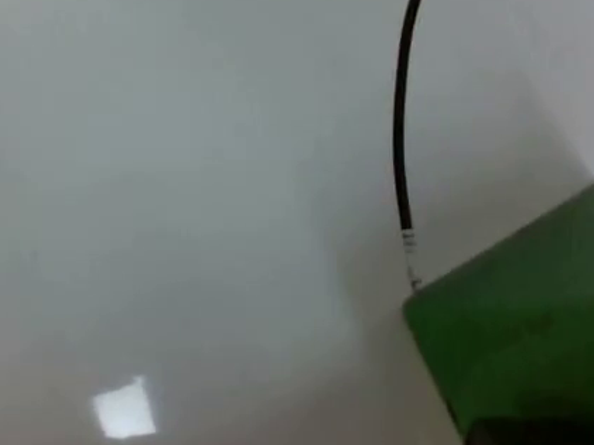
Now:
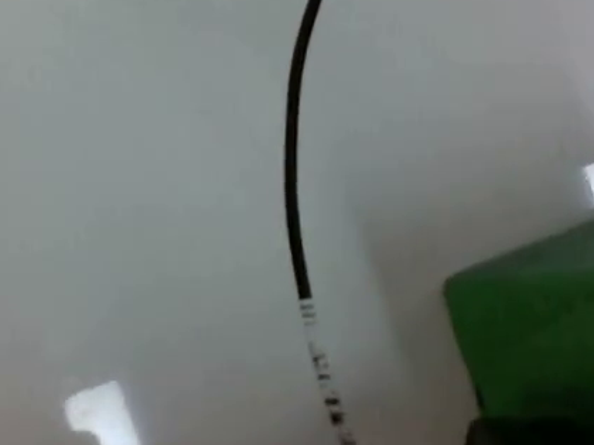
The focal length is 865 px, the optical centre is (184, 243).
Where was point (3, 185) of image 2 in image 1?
[149, 119]
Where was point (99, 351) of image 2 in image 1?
[226, 268]
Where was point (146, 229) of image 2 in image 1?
[268, 165]
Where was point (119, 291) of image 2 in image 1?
[243, 218]
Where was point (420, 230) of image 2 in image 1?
[508, 182]
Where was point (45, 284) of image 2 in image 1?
[182, 207]
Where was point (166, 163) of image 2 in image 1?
[286, 108]
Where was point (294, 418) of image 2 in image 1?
[392, 341]
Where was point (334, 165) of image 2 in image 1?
[432, 119]
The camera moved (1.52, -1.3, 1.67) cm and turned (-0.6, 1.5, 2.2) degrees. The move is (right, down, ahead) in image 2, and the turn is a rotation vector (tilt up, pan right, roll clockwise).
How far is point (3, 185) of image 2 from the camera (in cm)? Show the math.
In image 1: (149, 119)
Lens distortion: small
Without the rotation = (149, 119) rotated by (0.6, -1.5, -2.2) degrees = (121, 111)
Parallax in x = 121 - 3 = 118 px
Pixels from centre = 121 - 184 = -63 px
Depth = (focal length × move right - pixels from centre × move ahead) / parallax = (865 × 1.52 - (-63) × 1.67) / 118 = (1314.8 - (-105.21)) / 118 = 1420.01 / 118 = 12.0 cm
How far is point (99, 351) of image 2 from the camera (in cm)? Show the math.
In image 1: (226, 268)
Lens distortion: small
Without the rotation = (226, 268) rotated by (0.6, -1.5, -2.2) degrees = (204, 258)
Parallax in x = 204 - 99 = 105 px
Pixels from centre = 204 - 184 = 20 px
Depth = (focal length × move right - pixels from centre × move ahead) / parallax = (865 × 1.52 - 20 × 1.67) / 105 = (1314.8 - 33.4) / 105 = 1281.4 / 105 = 12.2 cm
